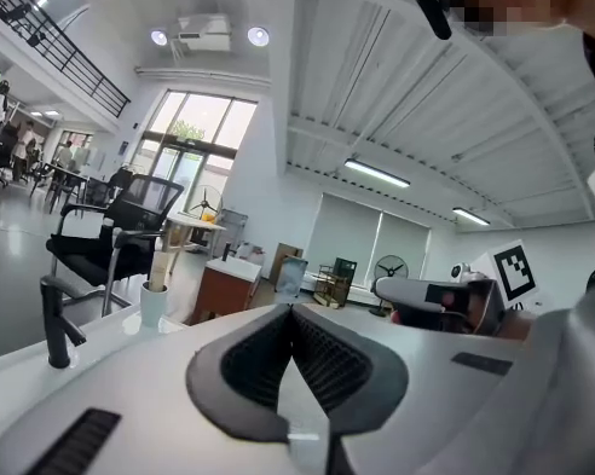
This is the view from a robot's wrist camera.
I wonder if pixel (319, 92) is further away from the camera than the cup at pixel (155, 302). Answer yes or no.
yes
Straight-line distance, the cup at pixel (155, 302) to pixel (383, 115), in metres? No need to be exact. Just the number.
2.62
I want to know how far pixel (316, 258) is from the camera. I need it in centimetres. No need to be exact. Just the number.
438
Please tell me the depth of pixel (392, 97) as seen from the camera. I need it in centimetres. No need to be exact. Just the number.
139
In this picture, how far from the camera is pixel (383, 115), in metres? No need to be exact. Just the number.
1.82
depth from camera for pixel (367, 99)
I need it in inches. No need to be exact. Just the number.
65
